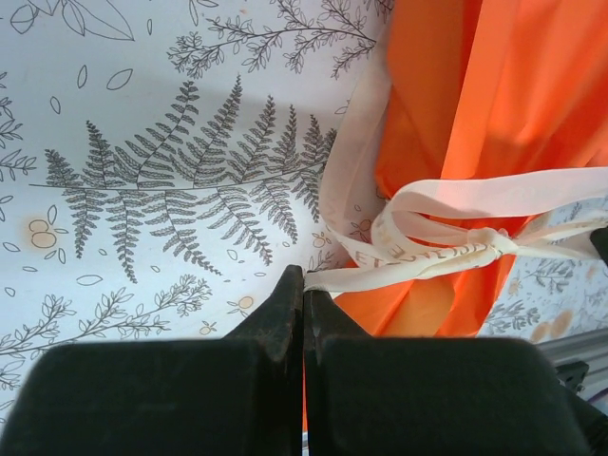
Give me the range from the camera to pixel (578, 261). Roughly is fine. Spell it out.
three hundred ninety millimetres

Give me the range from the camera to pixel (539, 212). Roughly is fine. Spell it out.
one hundred ninety-nine millimetres

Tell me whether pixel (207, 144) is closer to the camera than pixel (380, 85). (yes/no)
yes

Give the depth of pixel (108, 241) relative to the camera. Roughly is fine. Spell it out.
one hundred seventy-three millimetres

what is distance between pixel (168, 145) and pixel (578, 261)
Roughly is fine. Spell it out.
four hundred twenty-four millimetres

